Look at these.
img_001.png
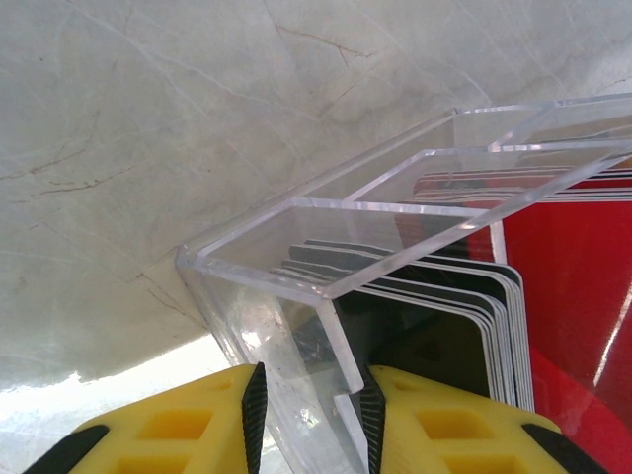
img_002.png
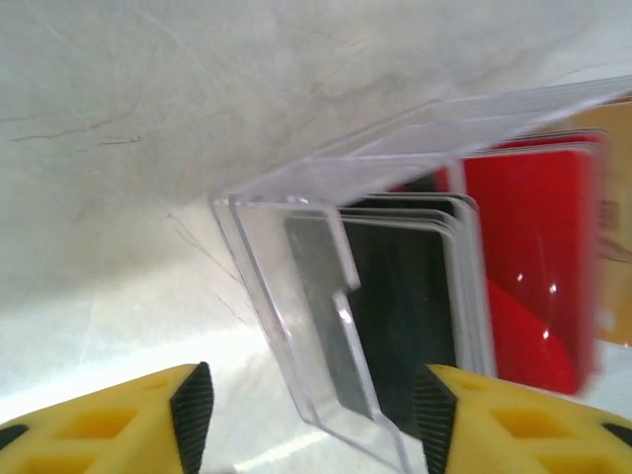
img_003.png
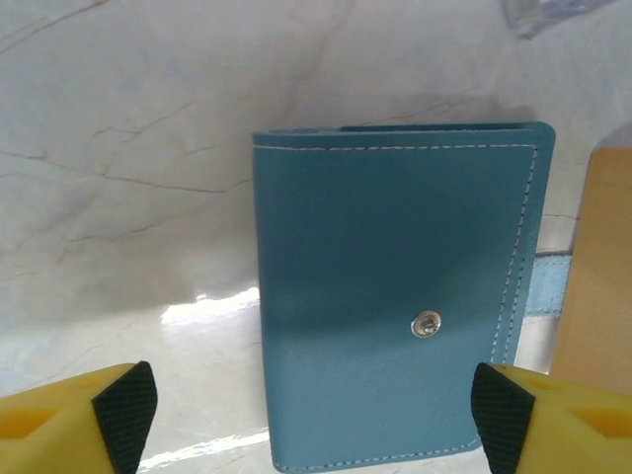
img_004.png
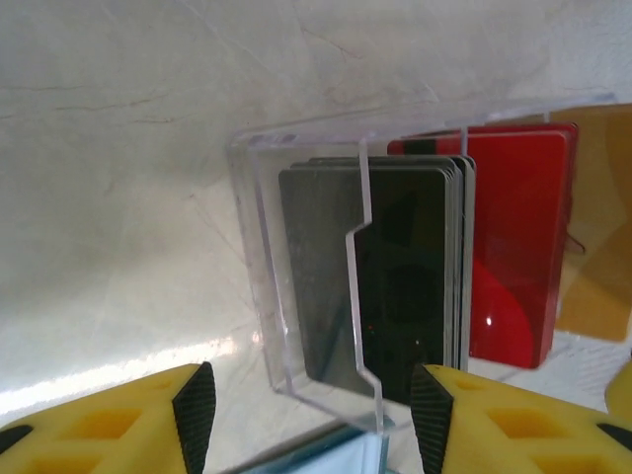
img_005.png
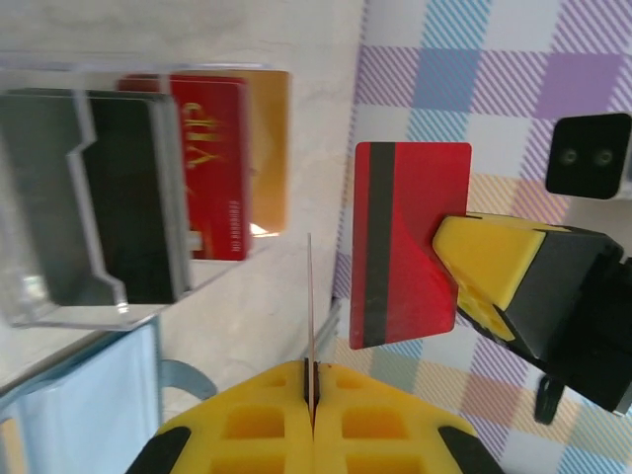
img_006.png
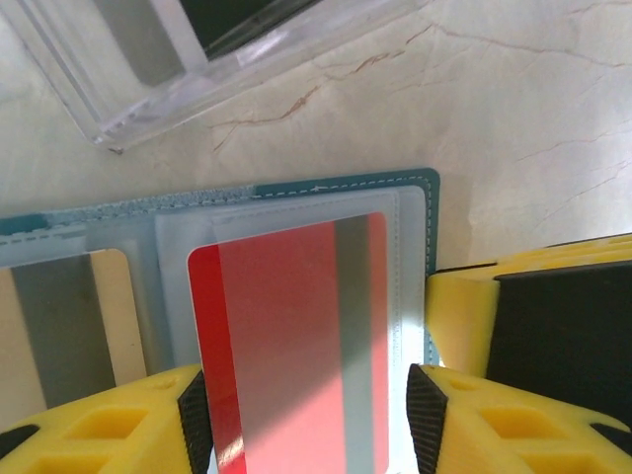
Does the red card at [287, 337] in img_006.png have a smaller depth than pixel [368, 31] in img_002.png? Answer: yes
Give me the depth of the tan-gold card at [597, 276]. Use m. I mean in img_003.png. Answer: around 0.118 m
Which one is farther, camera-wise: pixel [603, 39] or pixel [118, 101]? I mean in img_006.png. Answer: pixel [603, 39]
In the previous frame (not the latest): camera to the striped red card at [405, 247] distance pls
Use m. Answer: around 0.159 m
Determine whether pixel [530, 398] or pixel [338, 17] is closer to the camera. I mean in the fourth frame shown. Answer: pixel [530, 398]
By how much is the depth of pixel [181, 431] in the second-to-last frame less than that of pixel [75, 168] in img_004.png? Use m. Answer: 0.044 m
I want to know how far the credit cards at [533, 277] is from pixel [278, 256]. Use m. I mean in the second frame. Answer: around 0.081 m
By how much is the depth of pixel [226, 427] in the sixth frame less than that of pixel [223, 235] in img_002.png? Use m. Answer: 0.036 m
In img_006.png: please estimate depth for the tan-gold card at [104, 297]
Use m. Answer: around 0.087 m
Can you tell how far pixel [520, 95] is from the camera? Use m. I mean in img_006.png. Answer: around 0.127 m
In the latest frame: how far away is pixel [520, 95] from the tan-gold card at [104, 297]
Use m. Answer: around 0.136 m
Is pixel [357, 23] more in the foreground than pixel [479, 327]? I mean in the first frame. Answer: no
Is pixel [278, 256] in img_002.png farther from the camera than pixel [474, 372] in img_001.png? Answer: yes
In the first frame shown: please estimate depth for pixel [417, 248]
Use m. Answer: around 0.071 m
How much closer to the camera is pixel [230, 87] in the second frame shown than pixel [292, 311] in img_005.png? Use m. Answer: 0.376 m
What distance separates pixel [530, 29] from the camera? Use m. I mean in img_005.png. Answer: around 0.534 m
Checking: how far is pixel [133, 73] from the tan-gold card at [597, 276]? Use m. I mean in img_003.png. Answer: around 0.143 m
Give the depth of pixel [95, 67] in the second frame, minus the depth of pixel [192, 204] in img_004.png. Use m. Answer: -0.024 m
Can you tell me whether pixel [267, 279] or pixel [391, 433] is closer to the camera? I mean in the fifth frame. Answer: pixel [391, 433]
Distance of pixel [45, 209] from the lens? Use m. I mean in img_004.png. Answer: around 0.102 m
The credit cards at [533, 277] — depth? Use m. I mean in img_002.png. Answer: around 0.112 m
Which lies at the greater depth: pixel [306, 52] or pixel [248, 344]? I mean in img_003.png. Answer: pixel [248, 344]
